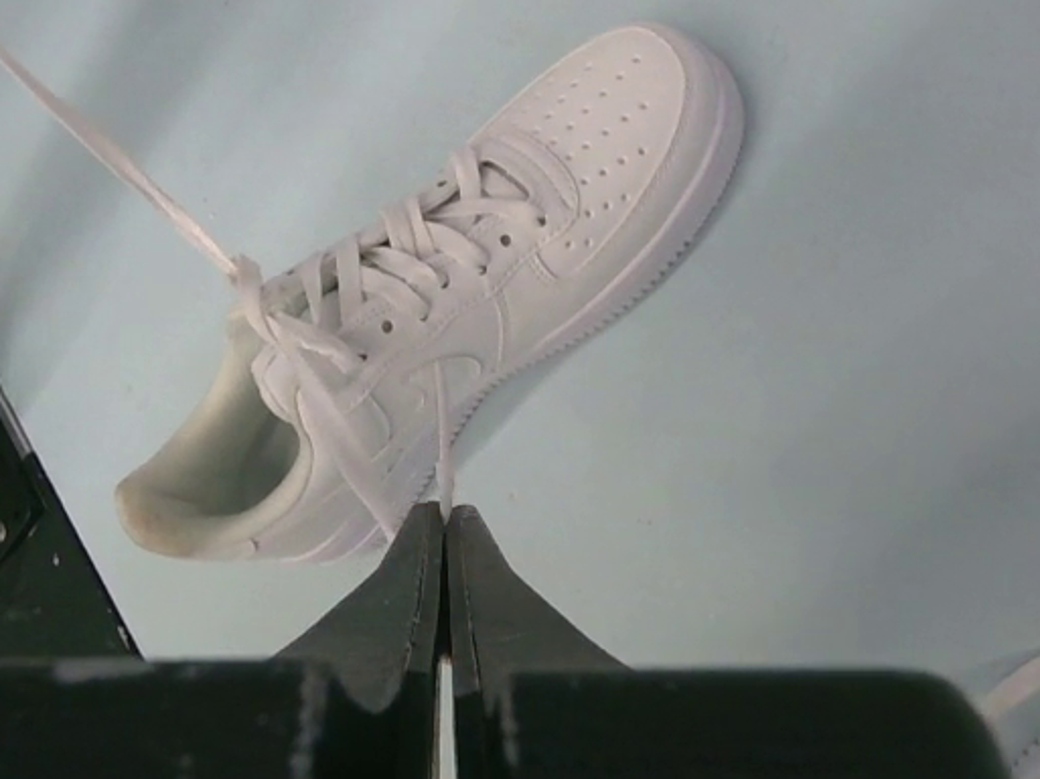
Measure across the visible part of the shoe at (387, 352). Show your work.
Physical size ~ 26.9 cm
Endpoints: (176, 554), (705, 49)
Size in pixels = sqrt((705 - 176)**2 + (554 - 49)**2) = 731 px
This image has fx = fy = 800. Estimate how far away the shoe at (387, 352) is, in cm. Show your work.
Distance from the camera = focal length * physical size / size in pixels = 800 * 26.9 / 731 = 29.4 cm
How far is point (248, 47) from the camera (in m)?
0.44
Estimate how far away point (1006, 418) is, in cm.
26.0
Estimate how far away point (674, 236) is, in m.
0.30
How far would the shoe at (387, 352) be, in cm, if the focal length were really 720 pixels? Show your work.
Distance from the camera = focal length * physical size / size in pixels = 720 * 26.9 / 731 = 26.5 cm
